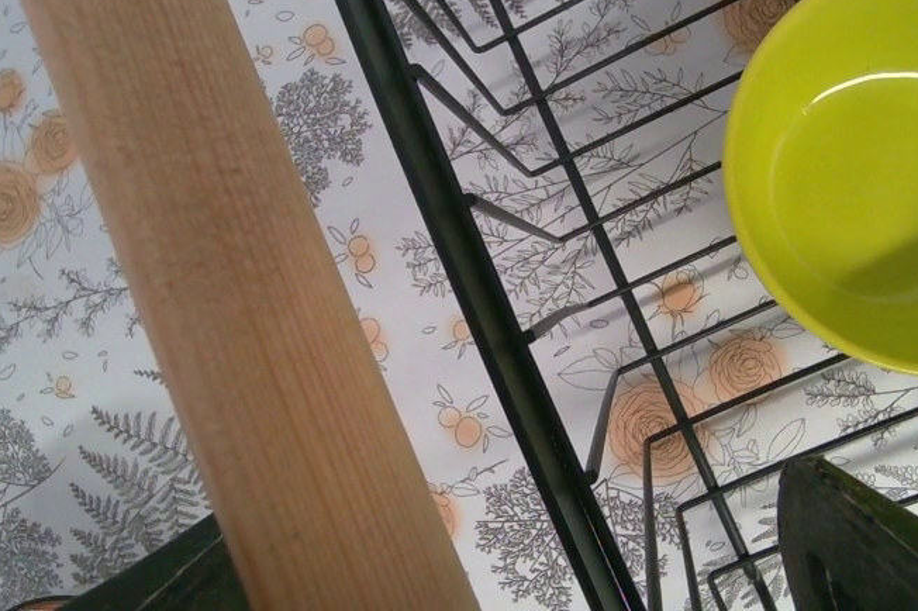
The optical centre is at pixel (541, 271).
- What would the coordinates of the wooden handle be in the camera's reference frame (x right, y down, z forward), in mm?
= (-20, 26, 59)
